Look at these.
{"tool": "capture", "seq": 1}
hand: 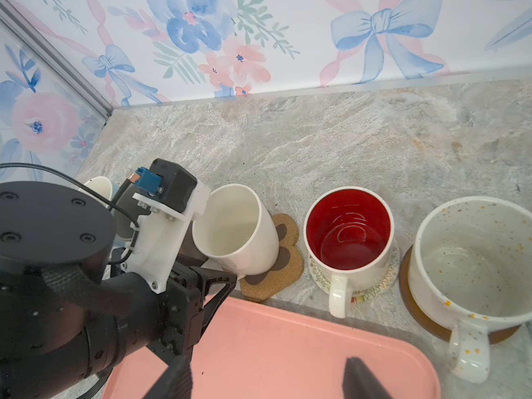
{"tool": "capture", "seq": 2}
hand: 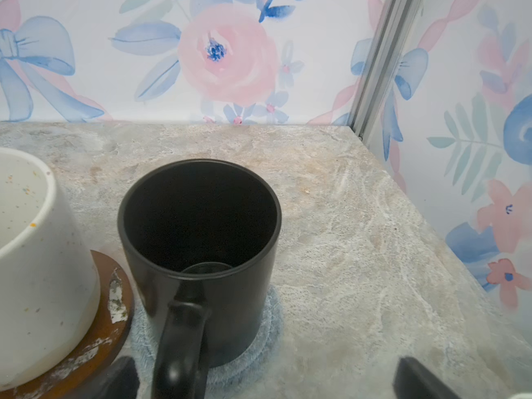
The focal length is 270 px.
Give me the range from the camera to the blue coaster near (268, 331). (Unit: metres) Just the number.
0.201

